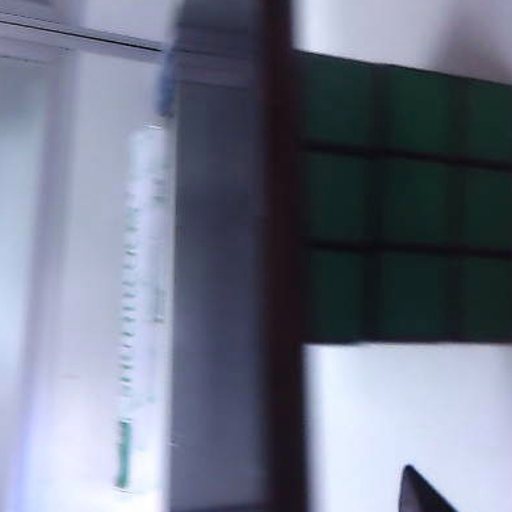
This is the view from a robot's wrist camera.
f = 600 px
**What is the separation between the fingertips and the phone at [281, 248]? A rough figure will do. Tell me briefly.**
Approximately 4 centimetres.

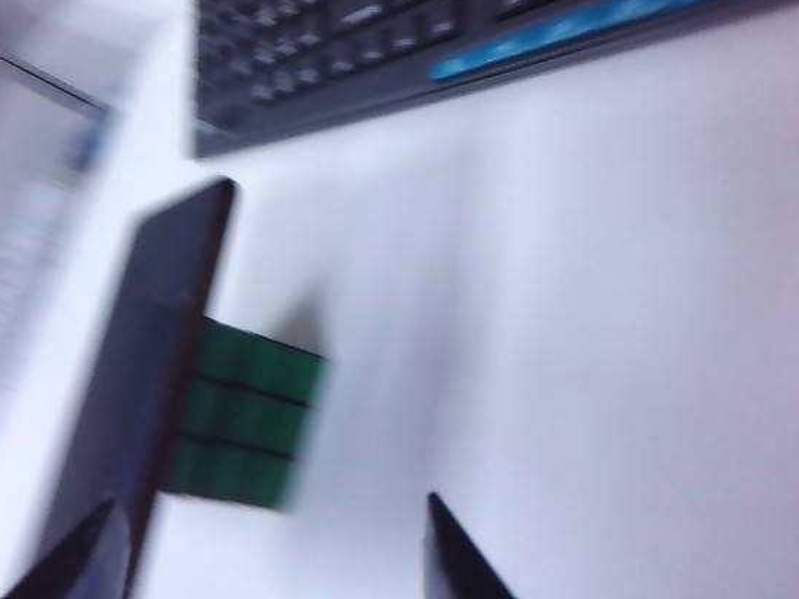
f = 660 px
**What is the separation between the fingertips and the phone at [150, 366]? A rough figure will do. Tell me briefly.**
Approximately 13 centimetres.

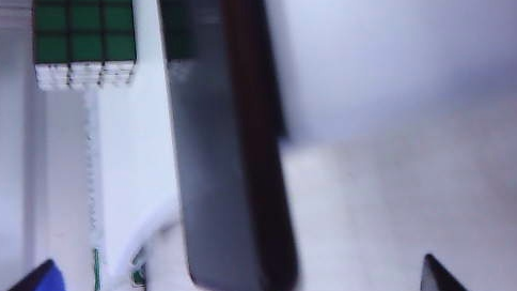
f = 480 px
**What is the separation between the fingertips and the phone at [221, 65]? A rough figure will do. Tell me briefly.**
Approximately 4 centimetres.

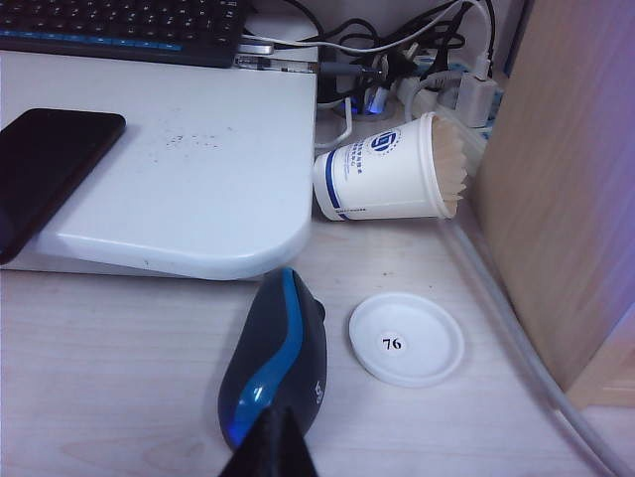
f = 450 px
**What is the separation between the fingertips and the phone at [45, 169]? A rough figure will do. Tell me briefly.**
Approximately 25 centimetres.

